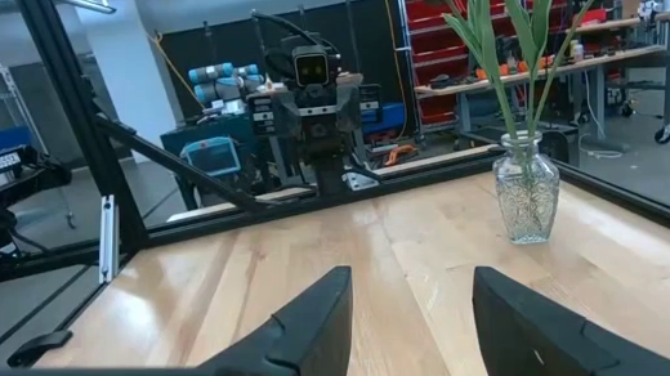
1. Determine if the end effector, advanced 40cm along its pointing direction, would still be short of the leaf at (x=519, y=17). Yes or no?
No
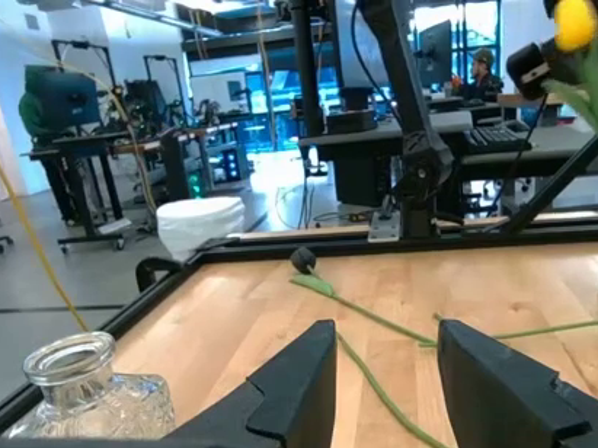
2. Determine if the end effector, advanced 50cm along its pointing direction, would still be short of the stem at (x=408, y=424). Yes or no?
No
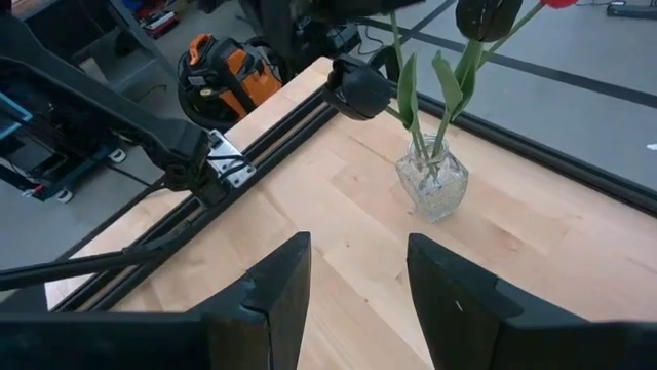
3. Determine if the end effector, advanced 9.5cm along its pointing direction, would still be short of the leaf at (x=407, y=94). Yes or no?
Yes
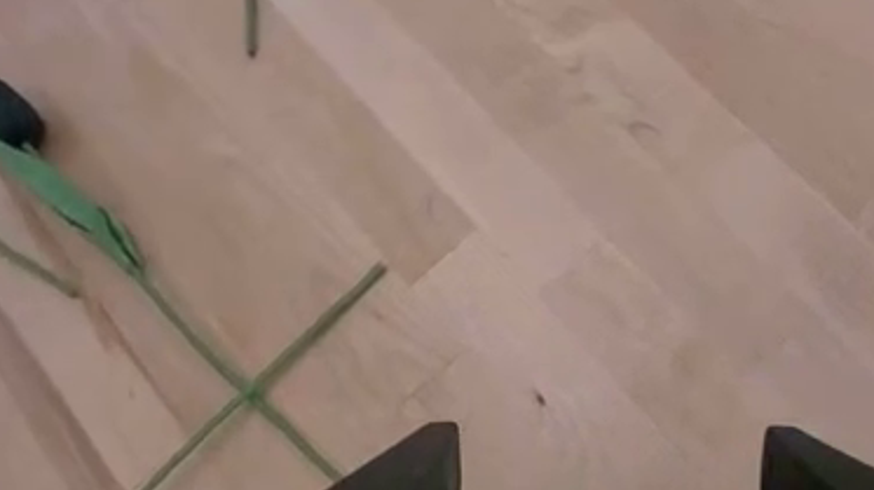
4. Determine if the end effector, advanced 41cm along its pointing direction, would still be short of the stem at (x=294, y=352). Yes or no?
No
